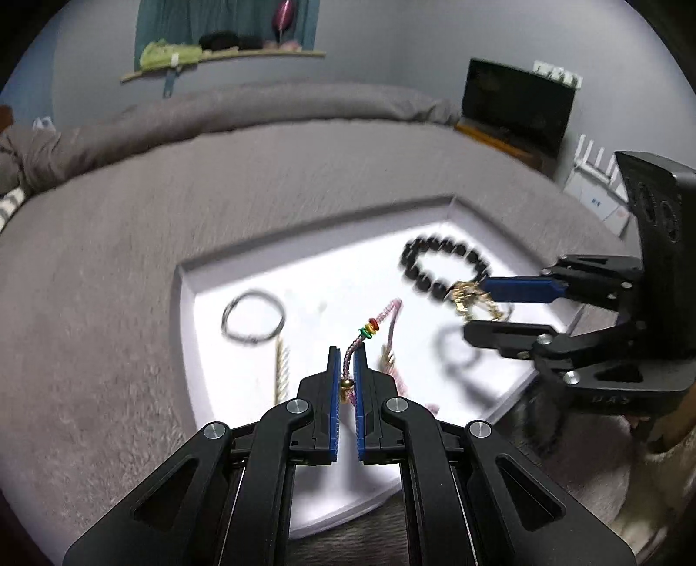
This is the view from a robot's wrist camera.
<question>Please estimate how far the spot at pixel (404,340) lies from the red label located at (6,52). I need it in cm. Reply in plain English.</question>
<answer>I can't find the red label in this picture.</answer>
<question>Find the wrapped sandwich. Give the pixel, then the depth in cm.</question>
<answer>The camera can't see the wrapped sandwich from here.</answer>
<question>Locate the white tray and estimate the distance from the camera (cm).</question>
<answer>(187,279), 18.1 cm</answer>
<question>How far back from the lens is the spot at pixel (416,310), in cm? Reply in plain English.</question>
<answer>Maybe 19.9 cm.</answer>
